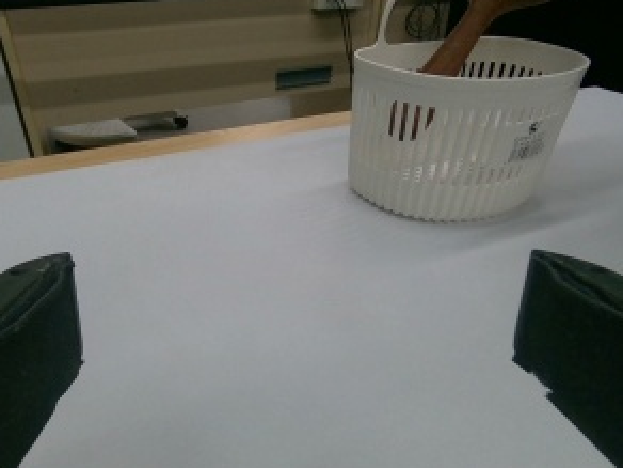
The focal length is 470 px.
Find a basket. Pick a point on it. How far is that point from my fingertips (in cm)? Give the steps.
Where the fingertips would meet: pixel (287, 272), depth ~ 11.4 cm
Basket: pixel (453, 135), depth ~ 28.8 cm
Forward = object depth - fingertip depth = 28.8 - 11.4 = 17.4 cm
Right of the fingertips ~ 11.8 cm
Down from the fingertips ~ -7.4 cm
Distance = sqrt(forward**2 + right**2 + down**2) = sqrt(17.4**2 + 11.8**2 + (-7.4)**2) = 22.3 cm
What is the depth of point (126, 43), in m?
1.320
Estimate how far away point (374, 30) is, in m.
1.588
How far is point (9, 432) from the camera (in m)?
0.069
